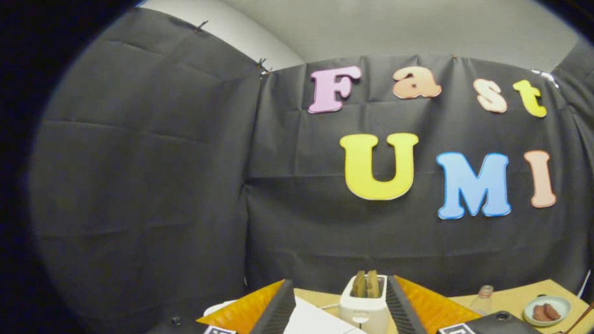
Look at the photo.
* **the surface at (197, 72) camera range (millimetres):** 909
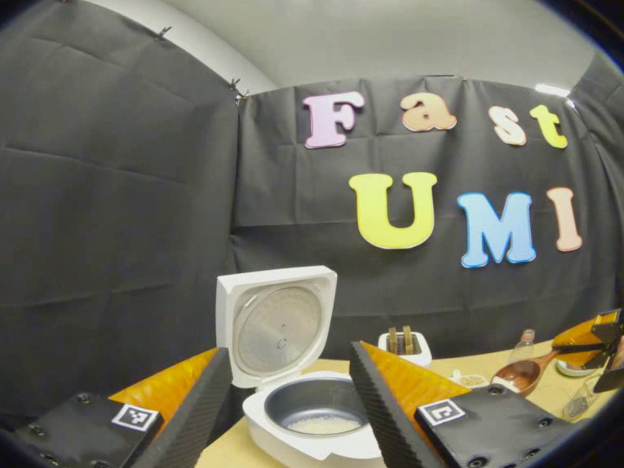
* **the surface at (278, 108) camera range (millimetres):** 1230
